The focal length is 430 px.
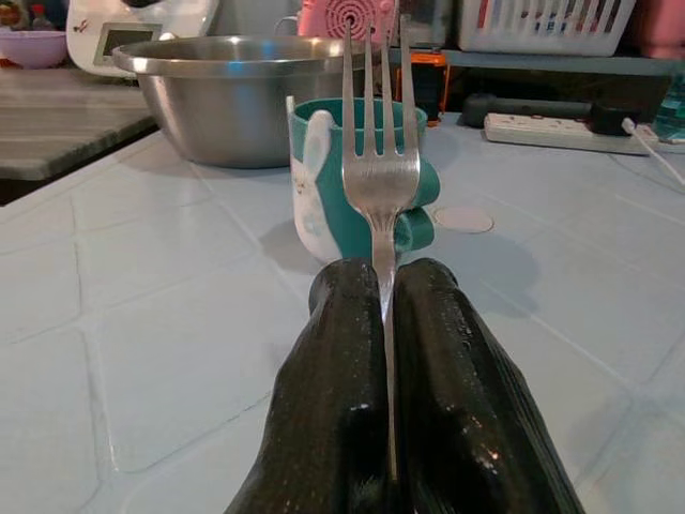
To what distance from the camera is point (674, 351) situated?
0.221 meters

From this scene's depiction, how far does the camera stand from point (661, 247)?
31.5 cm

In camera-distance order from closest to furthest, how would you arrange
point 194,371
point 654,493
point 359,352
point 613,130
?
1. point 359,352
2. point 654,493
3. point 194,371
4. point 613,130

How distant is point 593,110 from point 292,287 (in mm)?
443

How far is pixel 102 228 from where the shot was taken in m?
0.324

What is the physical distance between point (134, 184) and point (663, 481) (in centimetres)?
42.0

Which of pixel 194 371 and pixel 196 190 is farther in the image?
pixel 196 190

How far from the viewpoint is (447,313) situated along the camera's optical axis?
0.070m

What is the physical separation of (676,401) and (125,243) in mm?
331

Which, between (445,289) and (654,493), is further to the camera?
(654,493)

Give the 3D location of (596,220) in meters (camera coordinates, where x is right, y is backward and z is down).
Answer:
(0.210, -0.351, -0.024)

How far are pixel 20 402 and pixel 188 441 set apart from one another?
0.079 metres

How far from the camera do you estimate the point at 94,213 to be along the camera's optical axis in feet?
1.136

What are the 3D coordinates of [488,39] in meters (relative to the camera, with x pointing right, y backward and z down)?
(0.202, -0.587, -0.287)

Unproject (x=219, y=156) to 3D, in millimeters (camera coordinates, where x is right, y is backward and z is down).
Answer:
(-120, -432, -93)

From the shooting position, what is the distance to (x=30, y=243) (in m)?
0.303

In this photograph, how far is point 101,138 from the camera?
1.689ft

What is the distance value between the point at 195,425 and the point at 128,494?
32mm

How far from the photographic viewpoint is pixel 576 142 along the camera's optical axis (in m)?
0.502

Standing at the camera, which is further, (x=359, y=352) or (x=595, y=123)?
(x=595, y=123)

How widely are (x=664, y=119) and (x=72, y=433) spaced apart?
67.4 centimetres

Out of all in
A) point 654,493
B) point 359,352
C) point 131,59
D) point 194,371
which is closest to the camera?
point 359,352

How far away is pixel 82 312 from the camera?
23.7 cm
